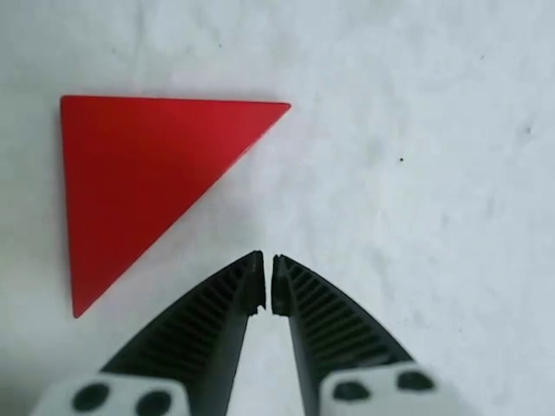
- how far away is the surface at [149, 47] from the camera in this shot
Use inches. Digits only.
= 4.9
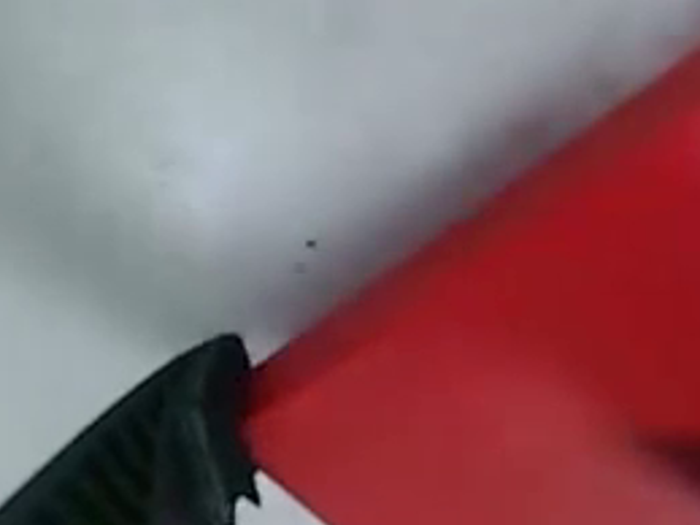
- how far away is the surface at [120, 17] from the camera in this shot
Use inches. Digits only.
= 4.2
